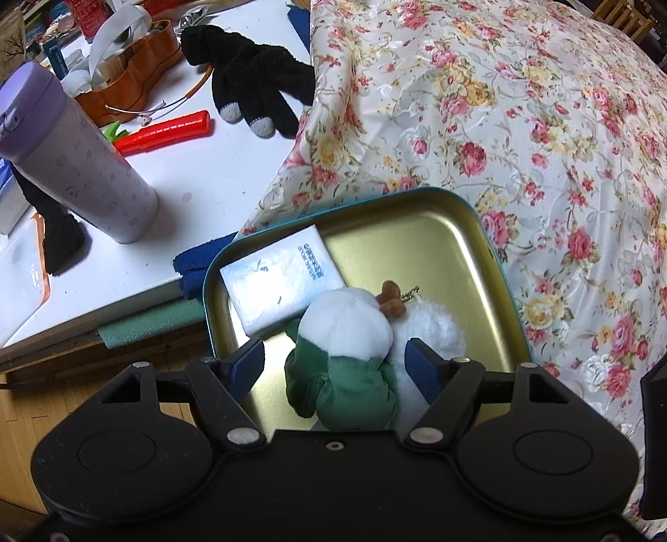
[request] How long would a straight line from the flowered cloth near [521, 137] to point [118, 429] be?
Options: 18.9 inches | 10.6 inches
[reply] 10.6 inches
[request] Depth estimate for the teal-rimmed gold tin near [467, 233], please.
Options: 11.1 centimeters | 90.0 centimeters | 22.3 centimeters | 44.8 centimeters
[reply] 22.3 centimeters
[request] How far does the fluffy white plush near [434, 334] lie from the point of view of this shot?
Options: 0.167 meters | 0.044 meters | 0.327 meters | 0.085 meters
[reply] 0.167 meters
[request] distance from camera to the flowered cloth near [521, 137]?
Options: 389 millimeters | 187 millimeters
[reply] 187 millimeters
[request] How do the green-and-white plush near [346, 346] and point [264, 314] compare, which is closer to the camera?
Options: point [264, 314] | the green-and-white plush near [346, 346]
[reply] the green-and-white plush near [346, 346]
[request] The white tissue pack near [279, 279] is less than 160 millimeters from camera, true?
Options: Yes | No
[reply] No
